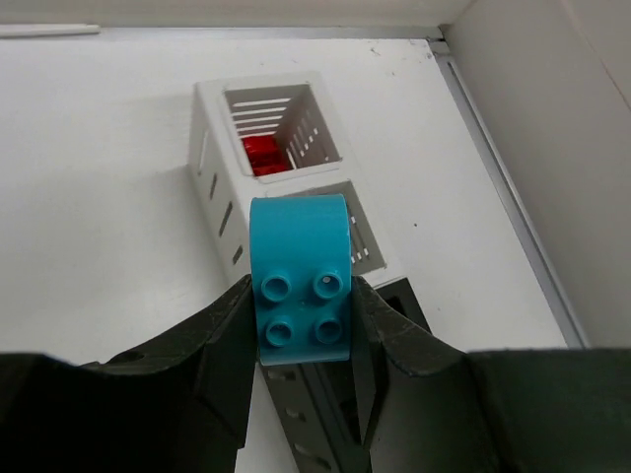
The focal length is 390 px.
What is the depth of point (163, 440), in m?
0.061
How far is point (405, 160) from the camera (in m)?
0.508
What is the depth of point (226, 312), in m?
0.104
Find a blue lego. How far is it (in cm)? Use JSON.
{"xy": [299, 234], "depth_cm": 12.8}
